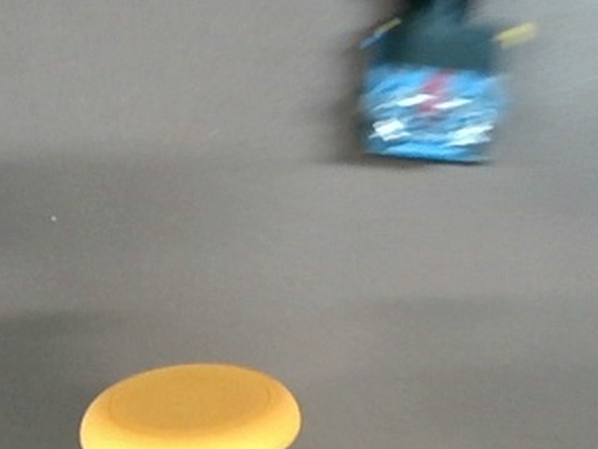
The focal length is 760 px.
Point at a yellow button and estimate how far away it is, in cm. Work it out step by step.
Position in the image: (183, 430)
Endpoints: (81, 432), (297, 432)
Size in pixels = 297 - 81 = 216 px
Physical size ≈ 3.9 cm
Depth = focal length * physical size / size in pixels = 760 * 3.9 / 216 = 13.7 cm
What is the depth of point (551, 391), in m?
0.25
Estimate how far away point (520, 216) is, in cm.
24.0
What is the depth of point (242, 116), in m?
0.24
